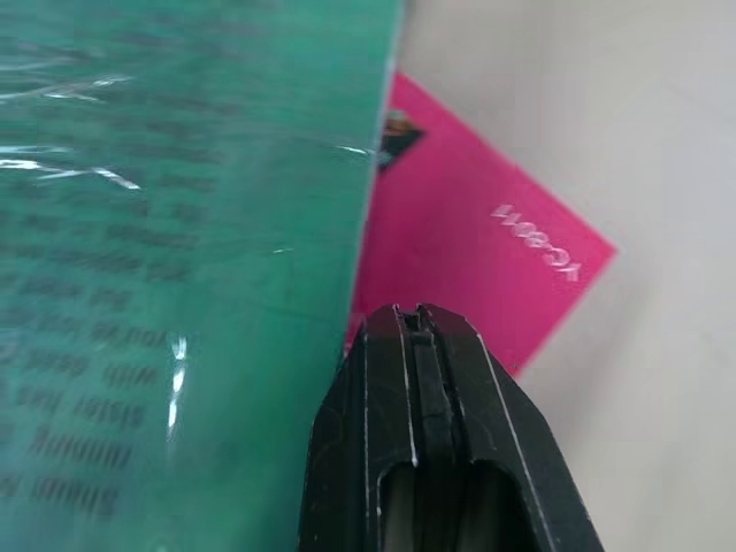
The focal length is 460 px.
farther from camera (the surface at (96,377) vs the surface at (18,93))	surface at (18,93)
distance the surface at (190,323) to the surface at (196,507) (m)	0.037
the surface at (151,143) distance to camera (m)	0.114
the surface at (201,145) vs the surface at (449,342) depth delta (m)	0.041
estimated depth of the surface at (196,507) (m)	0.085
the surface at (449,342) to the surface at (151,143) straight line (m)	0.091
